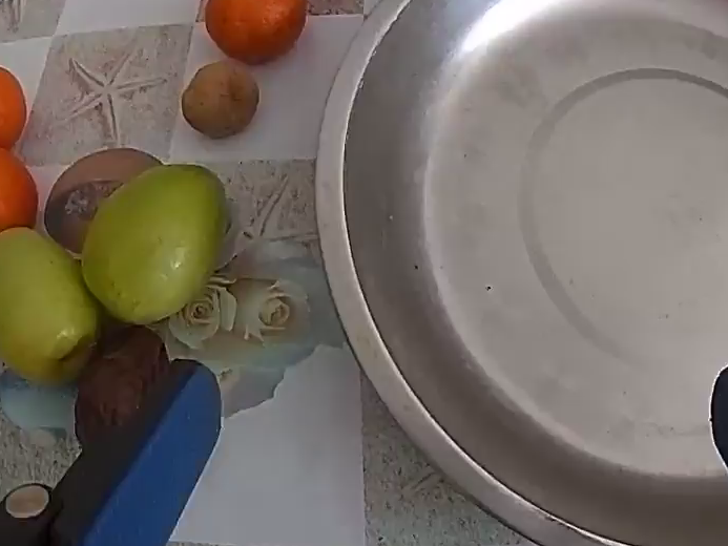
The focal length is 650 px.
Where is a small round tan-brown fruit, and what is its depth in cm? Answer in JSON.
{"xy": [222, 96], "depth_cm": 19.4}
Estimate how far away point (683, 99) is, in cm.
22.7
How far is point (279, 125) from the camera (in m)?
0.21
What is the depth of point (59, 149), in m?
0.20
